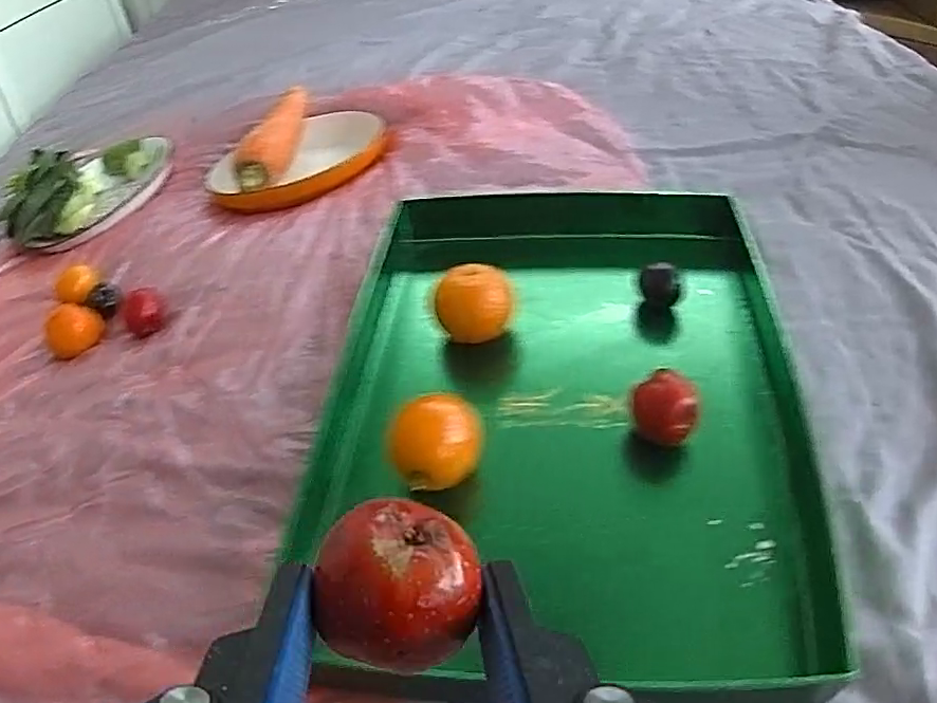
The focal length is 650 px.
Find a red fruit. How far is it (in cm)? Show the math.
Location: (399, 577)
Opposite edges: (316, 561), (478, 607)
Size in the image = √((478 − 316)² + (607 − 561)²) = 168 px
Real size ≈ 3.0 cm
Distance from the camera = focal length × real size ÷ size in the image = 650 × 3.0 ÷ 168 = 11.6 cm
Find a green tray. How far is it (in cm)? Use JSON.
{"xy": [692, 568], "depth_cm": 24.0}
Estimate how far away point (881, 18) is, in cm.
97.1
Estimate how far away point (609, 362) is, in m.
0.322
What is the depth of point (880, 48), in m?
0.553
